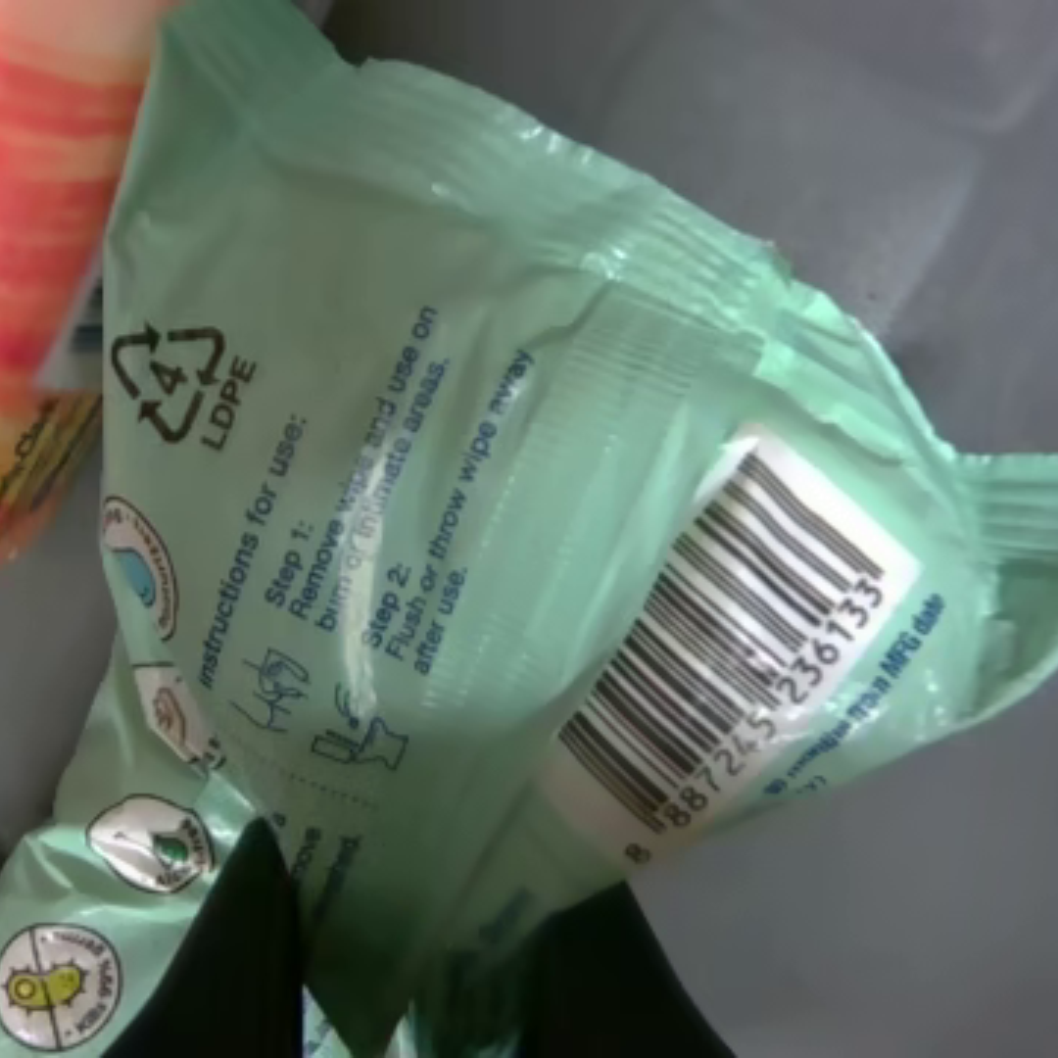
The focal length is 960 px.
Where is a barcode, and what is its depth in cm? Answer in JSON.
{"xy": [786, 574], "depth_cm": 6.7}
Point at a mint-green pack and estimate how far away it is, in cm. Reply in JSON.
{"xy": [571, 571], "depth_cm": 6.7}
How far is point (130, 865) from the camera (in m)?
0.10
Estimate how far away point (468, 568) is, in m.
0.07
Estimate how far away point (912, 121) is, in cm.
8.6
